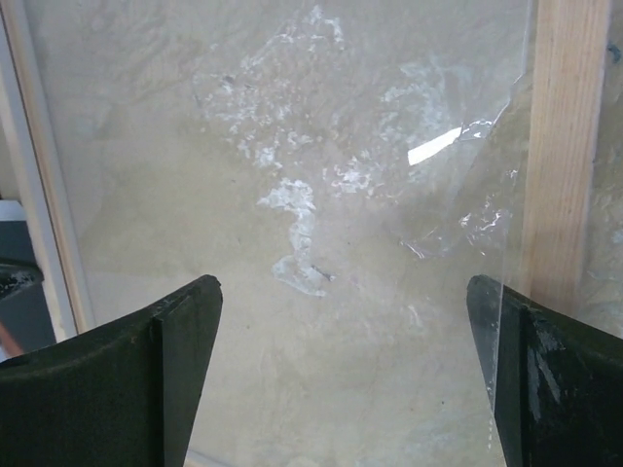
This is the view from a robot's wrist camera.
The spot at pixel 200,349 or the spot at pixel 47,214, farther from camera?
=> The spot at pixel 47,214.
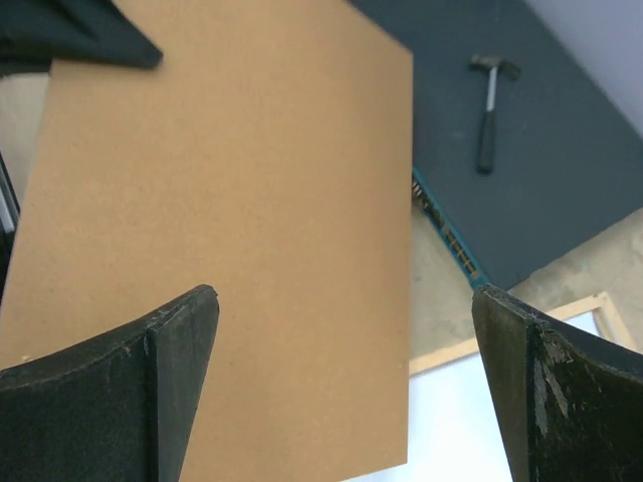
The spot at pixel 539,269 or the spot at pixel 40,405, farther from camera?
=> The spot at pixel 539,269.
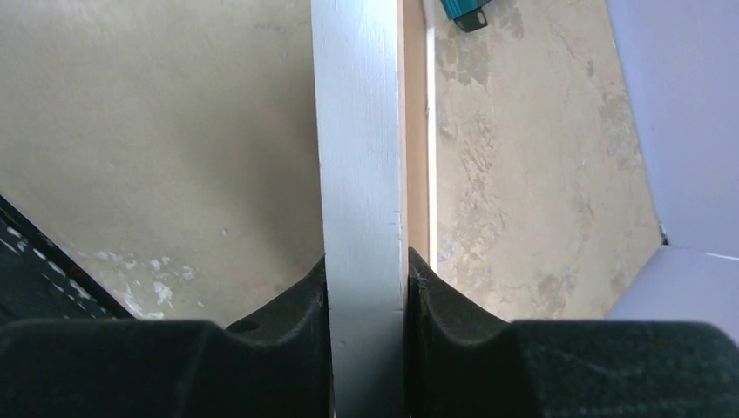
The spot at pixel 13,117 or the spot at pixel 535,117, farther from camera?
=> The spot at pixel 535,117.
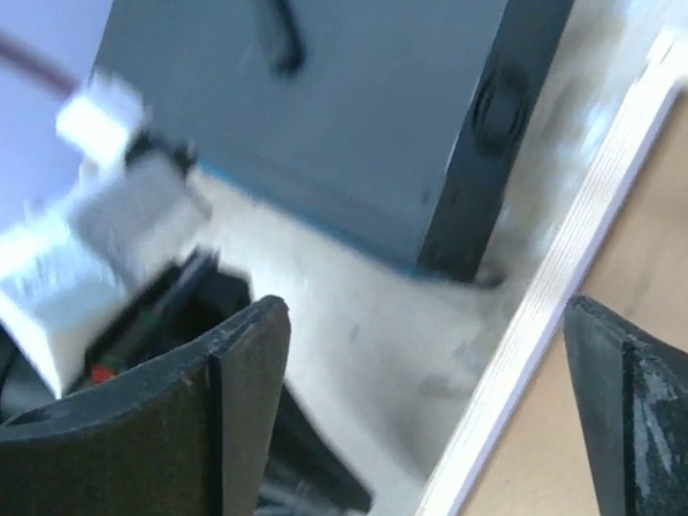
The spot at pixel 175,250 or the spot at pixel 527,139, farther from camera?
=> The spot at pixel 527,139.
